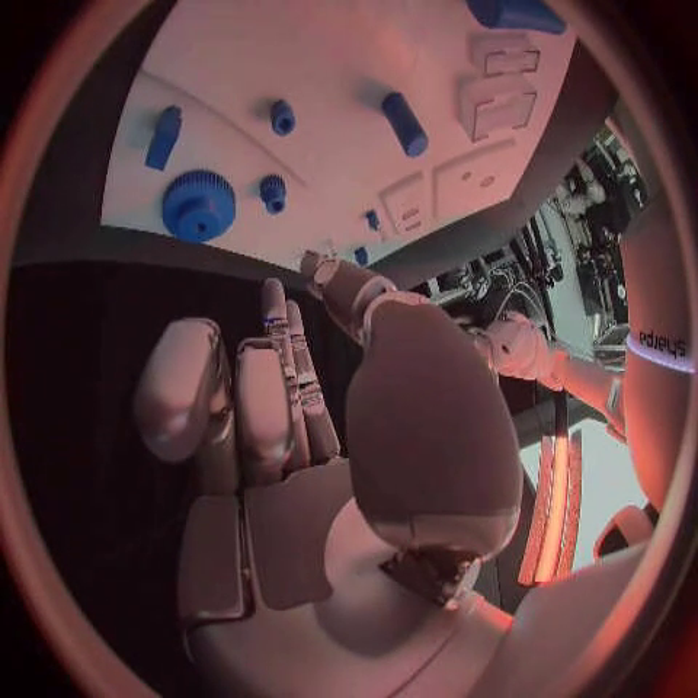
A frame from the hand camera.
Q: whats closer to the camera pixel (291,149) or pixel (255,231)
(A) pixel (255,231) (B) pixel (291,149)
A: (B)
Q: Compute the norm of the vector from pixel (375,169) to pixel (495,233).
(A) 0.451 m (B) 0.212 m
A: (A)
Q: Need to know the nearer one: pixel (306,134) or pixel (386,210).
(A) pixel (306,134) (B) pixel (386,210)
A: (A)
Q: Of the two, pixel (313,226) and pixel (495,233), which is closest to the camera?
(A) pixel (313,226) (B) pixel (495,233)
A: (A)
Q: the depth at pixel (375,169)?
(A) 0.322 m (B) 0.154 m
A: (B)
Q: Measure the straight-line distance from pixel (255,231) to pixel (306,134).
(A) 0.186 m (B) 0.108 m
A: (B)
